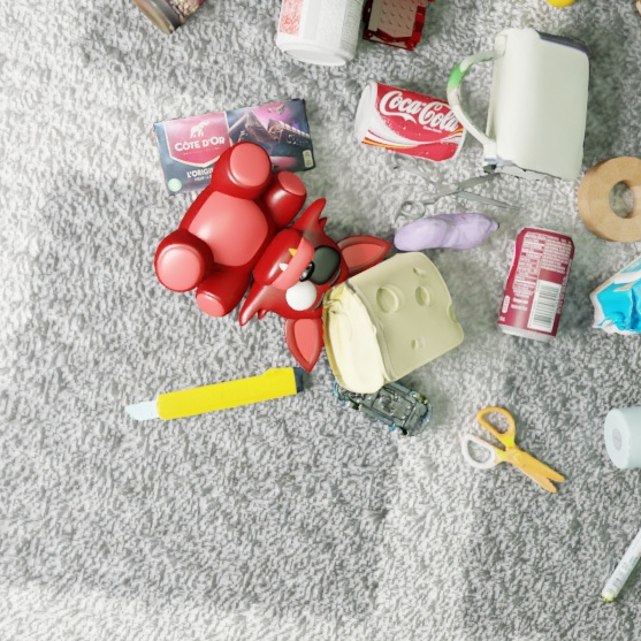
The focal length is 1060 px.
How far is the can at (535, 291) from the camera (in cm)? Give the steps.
Edge pixels: (546, 229), (524, 337)
Physical size ≈ 11.6 cm
Size in the image = sqrt((546 - 524)^2 + (337 - 229)^2) = 110 px
Distance from the camera = focal length * physical size / size in the image = 1060 * 11.6 / 110 = 111.8 cm
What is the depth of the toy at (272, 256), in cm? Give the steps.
Edge pixels: (158, 244), (322, 351)
Physical size ≈ 18.8 cm
Size in the image = sqrt((322 - 158)^2 + (351 - 244)^2) = 196 px
Distance from the camera = focal length * physical size / size in the image = 1060 * 18.8 / 196 = 101.7 cm
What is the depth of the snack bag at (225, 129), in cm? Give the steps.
Edge pixels: (160, 160), (309, 133)
Physical size ≈ 15.1 cm
Size in the image = sqrt((309 - 160)^2 + (160 - 133)^2) = 151 px
Distance from the camera = focal length * physical size / size in the image = 1060 * 15.1 / 151 = 106.0 cm
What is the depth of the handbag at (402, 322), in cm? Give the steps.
Edge pixels: (326, 354), (449, 291)
Physical size ≈ 13.6 cm
Size in the image = sqrt((449 - 326)^2 + (354 - 291)^2) = 138 px
Distance from the camera = focal length * physical size / size in the image = 1060 * 13.6 / 138 = 104.5 cm
